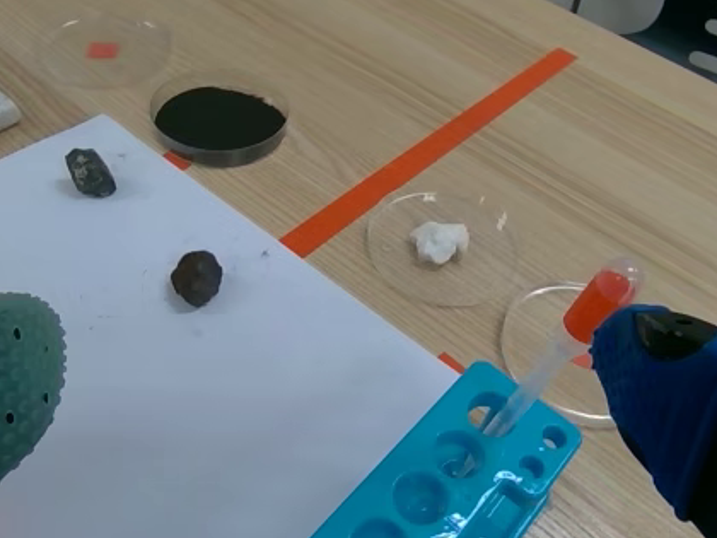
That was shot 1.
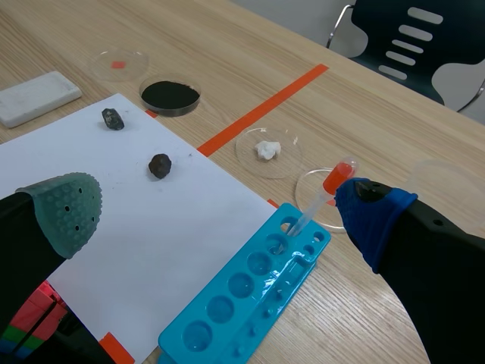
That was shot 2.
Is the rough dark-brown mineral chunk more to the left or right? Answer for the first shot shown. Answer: Left.
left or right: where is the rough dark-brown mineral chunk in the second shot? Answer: Left.
